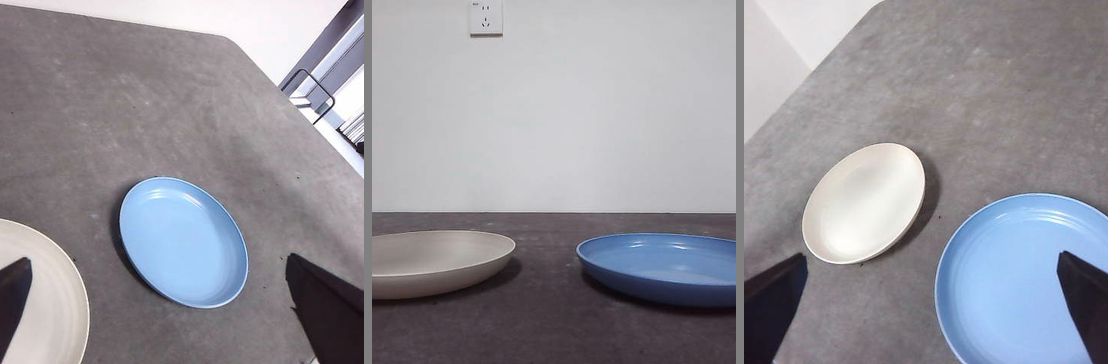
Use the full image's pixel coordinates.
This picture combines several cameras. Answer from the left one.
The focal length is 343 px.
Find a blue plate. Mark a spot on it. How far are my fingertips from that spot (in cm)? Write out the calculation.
Where the fingertips would meet: pixel (163, 265), depth ≈ 12.3 cm
Blue plate: pixel (183, 241), depth ≈ 48.6 cm
Ahead = object depth - fingertip depth = 48.6 - 12.3 = 36.3 cm
Right of the fingertips ≈ 3.1 cm
Down from the fingertips ≈ 5.4 cm
Total distance = √(ahead² + right² + down²) = √(36.3² + 3.1² + 5.4²) = 36.8 cm
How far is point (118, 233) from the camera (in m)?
0.452
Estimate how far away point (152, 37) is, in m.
0.875
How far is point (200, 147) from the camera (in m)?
0.669
